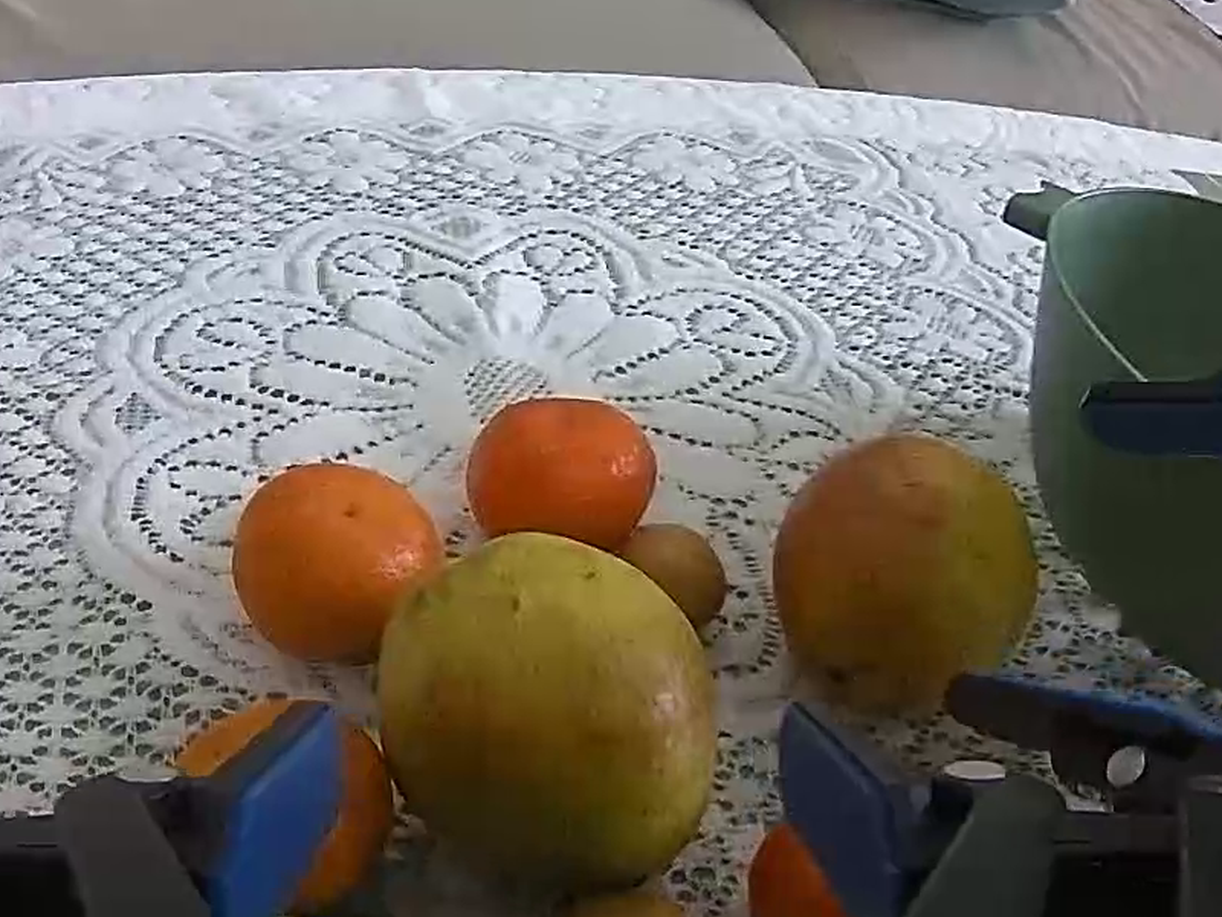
Work out how far the big yellow-green fruit at pixel <539, 682> is from the camera's viewpoint. (in cm) Digits only.
18.8
the big yellow-green fruit at pixel <539, 682>, width
(in cm) Digits only.
6.0
